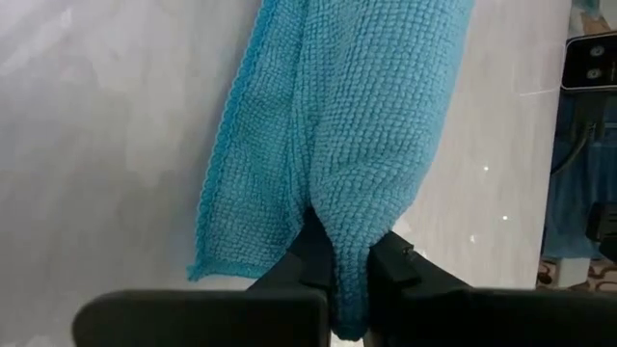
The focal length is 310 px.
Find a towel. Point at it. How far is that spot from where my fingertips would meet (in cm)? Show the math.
Where the fingertips would meet: pixel (340, 231), depth ≈ 11.0 cm
Towel: pixel (335, 111), depth ≈ 9.0 cm
Ahead = object depth - fingertip depth = 9.0 - 11.0 = -2.0 cm
Right of the fingertips ≈ -0.3 cm
Down from the fingertips ≈ -3.8 cm
Straight-line distance = √(ahead² + right² + down²) = √((-2.0)² + (-0.3)² + (-3.8)²) = 4.3 cm
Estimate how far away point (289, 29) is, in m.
0.105
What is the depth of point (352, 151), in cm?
8.7
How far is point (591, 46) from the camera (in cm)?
26.9
